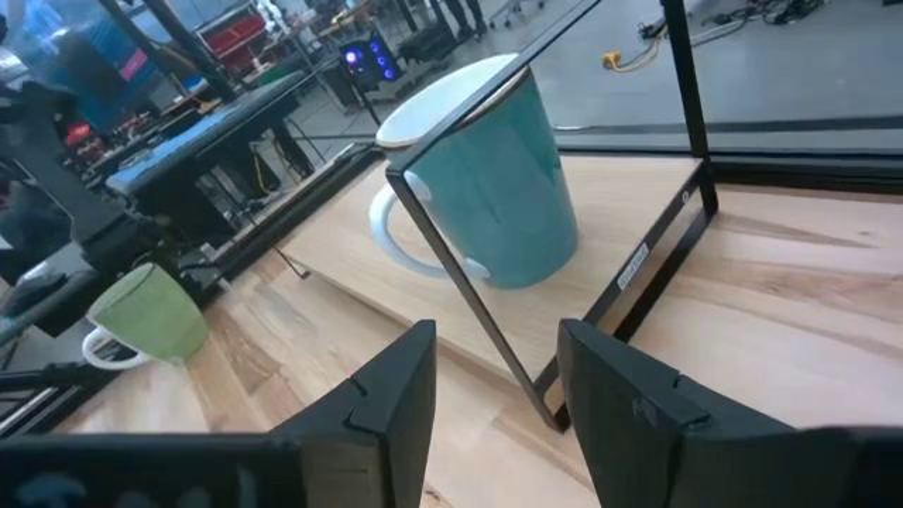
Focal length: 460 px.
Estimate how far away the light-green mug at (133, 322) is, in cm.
52.3
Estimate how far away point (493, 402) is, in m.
0.297
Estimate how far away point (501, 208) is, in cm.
26.2
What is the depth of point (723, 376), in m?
0.241
